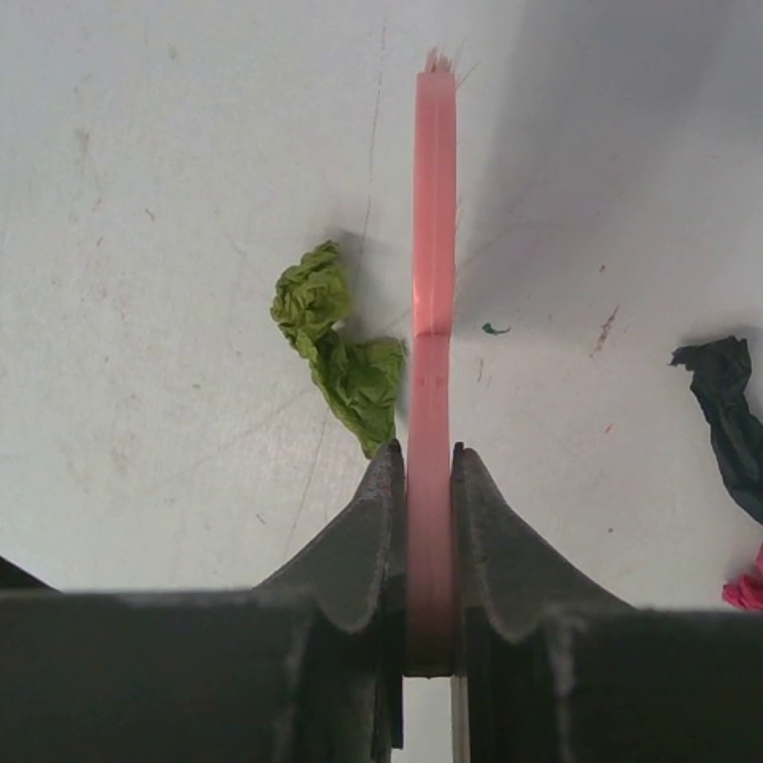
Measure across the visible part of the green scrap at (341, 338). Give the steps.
Physical size ≈ 7.9 cm
Edges: (293, 265), (394, 418)
Size in pixels = sqrt((394 - 293)^2 + (418 - 265)^2) = 183 px
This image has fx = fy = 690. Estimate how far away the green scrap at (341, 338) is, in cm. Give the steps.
Distance = focal length * physical size / size in pixels = 690 * 7.9 / 183 = 29.8 cm
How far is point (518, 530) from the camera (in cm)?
10.1
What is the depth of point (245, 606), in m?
0.036
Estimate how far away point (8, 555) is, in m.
0.429
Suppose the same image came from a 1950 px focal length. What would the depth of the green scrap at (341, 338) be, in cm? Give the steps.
Distance = focal length * physical size / size in pixels = 1950 * 7.9 / 183 = 84.2 cm
